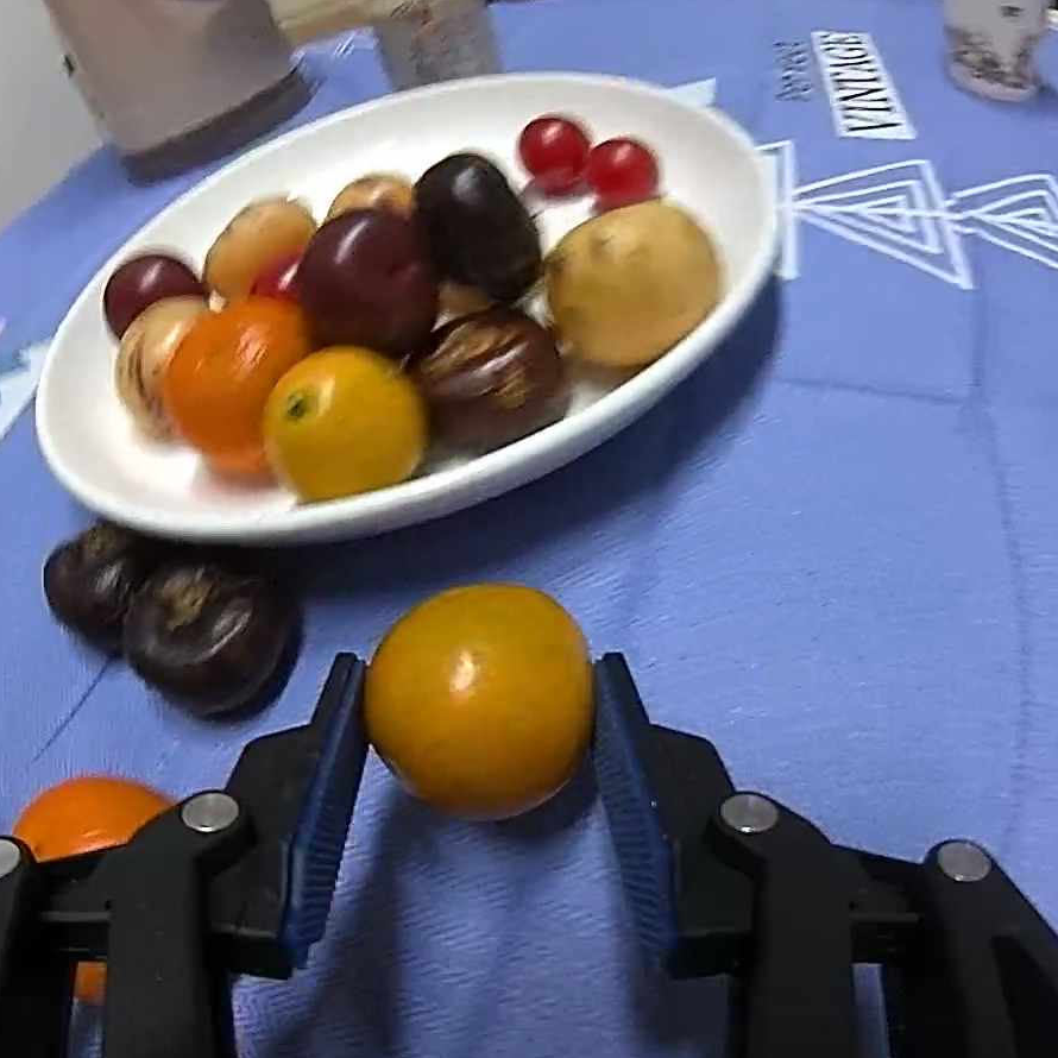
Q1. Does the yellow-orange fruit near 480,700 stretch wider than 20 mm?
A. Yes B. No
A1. A

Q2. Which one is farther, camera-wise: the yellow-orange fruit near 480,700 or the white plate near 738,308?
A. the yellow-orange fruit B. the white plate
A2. B

